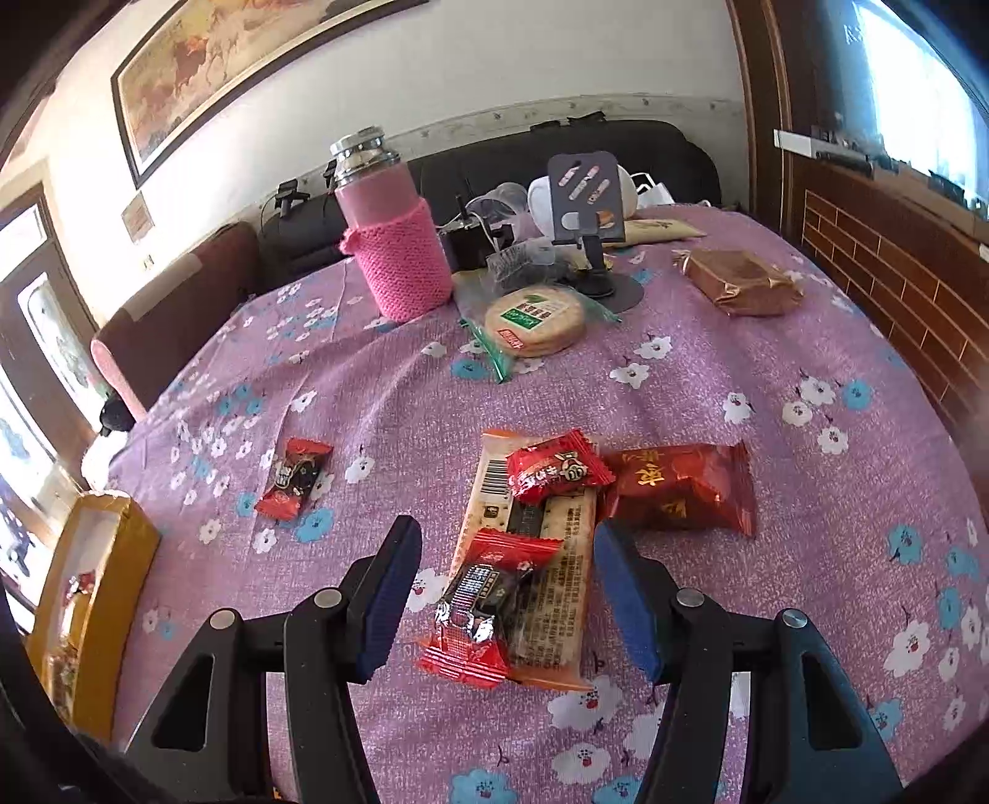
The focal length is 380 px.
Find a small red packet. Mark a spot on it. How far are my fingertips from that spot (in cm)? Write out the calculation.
Where the fingertips would meet: pixel (507, 530), depth ≈ 12.9 cm
Small red packet: pixel (556, 474), depth ≈ 15.0 cm
Forward = object depth − fingertip depth = 15.0 − 12.9 = 2.1 cm
Right of the fingertips ≈ 2.0 cm
Down from the fingertips ≈ -1.7 cm
Straight-line distance = √(forward² + right² + down²) = √(2.1² + 2.0² + (-1.7)²) = 3.4 cm
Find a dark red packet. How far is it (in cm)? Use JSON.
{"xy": [680, 489], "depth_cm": 13.6}
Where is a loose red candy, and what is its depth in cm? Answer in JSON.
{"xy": [293, 480], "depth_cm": 22.0}
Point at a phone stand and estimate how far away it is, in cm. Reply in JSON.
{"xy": [584, 205], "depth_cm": 26.2}
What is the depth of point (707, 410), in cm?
18.6
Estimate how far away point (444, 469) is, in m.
0.211
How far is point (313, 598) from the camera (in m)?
0.072
